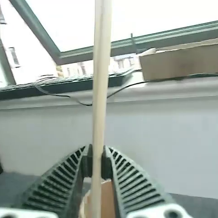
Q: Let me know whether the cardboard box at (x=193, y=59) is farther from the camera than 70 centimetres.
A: No
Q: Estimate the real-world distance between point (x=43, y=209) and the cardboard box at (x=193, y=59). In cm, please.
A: 35.6 centimetres
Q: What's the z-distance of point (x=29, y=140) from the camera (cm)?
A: 63.1 centimetres
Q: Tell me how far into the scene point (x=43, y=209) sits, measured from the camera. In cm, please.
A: 7.9 centimetres
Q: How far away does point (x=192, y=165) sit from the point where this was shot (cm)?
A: 43.5 centimetres
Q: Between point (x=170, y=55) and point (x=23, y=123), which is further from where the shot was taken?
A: Point (x=23, y=123)
